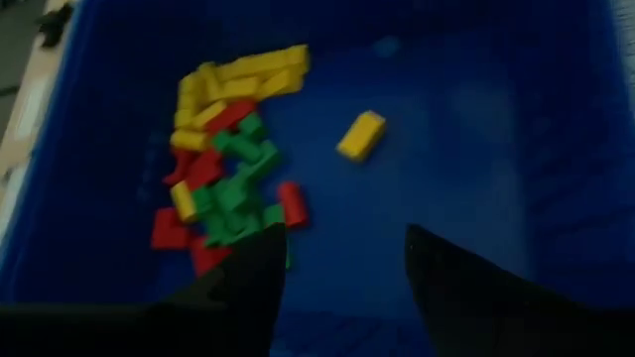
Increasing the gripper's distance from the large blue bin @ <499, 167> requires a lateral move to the left.
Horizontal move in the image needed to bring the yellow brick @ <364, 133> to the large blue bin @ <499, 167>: right.
